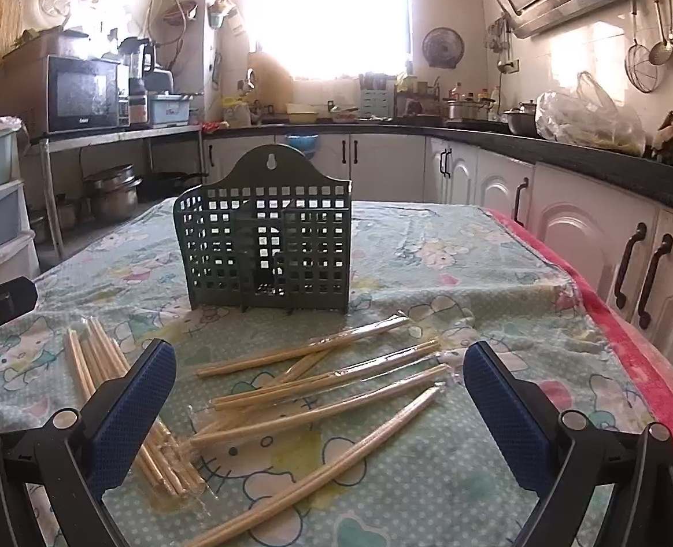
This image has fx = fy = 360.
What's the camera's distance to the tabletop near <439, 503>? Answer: 16.0 cm
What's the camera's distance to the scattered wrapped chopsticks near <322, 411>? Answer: 22.2 cm
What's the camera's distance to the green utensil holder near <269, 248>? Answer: 34.3 cm
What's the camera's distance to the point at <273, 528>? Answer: 14.8 cm
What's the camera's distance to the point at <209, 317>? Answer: 34.6 cm
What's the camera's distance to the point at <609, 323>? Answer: 31.0 cm
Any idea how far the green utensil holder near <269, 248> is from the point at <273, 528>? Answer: 25.3 cm
